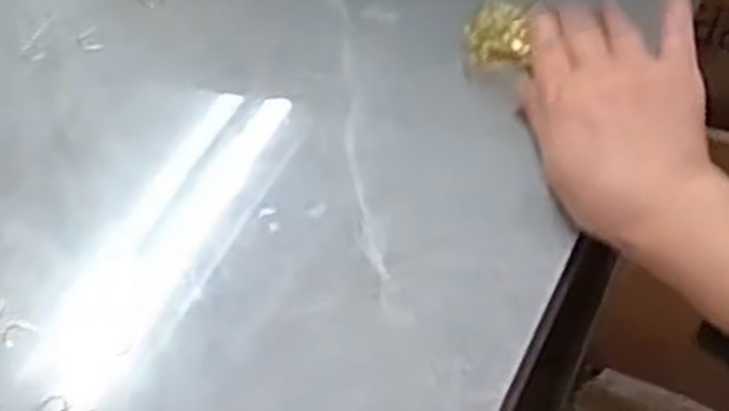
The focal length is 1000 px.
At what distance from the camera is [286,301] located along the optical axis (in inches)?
19.89

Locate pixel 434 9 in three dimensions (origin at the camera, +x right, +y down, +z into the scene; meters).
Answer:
(0.042, -0.117, 0.613)

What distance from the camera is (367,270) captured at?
513 millimetres

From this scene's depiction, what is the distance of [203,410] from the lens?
0.47 metres

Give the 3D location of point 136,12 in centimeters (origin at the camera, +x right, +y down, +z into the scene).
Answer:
(-13.7, -11.4, 61.3)

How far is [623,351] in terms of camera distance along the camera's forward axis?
0.95 meters

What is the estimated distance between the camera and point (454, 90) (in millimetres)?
580

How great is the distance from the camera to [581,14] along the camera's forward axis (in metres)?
0.56

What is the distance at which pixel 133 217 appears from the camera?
0.53 meters

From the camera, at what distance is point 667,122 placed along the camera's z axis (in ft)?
1.60

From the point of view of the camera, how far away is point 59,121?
0.56m

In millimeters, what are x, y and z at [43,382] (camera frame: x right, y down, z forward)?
(-153, 85, 471)

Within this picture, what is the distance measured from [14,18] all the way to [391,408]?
0.33m
